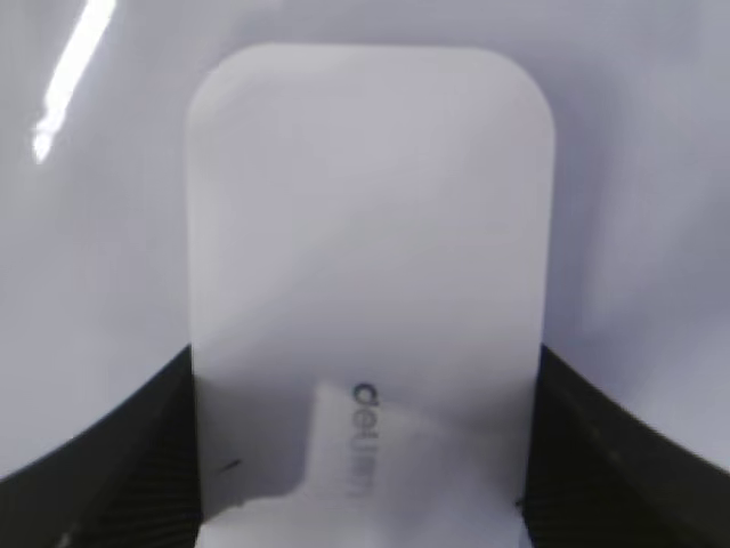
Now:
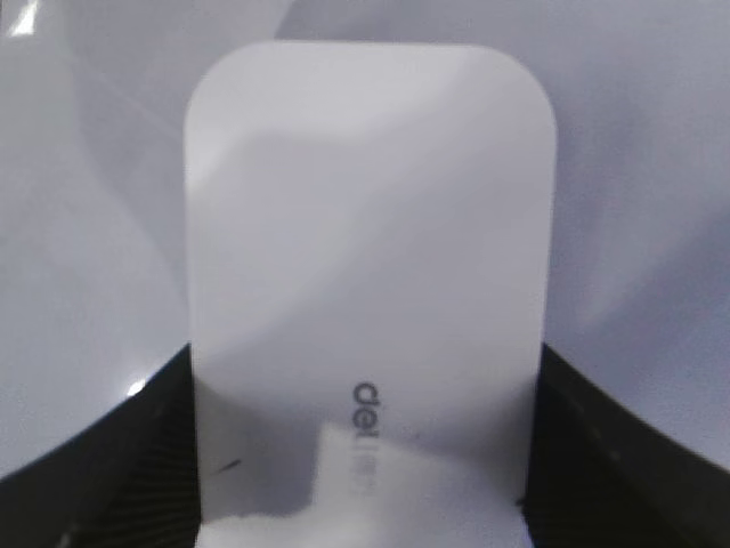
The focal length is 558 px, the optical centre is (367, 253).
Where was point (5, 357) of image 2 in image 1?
out of view
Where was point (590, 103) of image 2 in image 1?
[174, 328]
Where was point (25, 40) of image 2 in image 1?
out of view
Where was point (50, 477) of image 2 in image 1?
on the gripper
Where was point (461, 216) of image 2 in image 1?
out of view
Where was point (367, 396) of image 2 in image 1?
moved
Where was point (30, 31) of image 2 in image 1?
out of view
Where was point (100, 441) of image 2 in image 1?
on the gripper
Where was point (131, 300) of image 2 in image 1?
out of view
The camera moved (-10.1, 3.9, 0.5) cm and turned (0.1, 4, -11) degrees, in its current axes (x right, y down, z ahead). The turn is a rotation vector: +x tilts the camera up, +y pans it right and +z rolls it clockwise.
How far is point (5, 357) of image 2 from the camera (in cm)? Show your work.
Same point in image 1: out of view, so can't triangulate
Depth by eye: about 14.1 cm
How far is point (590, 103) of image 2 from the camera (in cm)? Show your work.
Same point in image 1: (174, 328)
Lens distortion: small
Without the rotation = (174, 328) rotated by (-0.1, -4, 11) degrees = (118, 288)
Parallax in x = 118 - 590 = -472 px
Pixels from centre = 118 - 367 = -249 px
Depth = (focal length * move right - pixels from centre * move ahead) / parallax = (558 * (-10.1) - (-249) * 0.5) / (-472) = (-5635.8 - (-124.5)) / (-472) = -5511.3 / (-472) = 11.7 cm
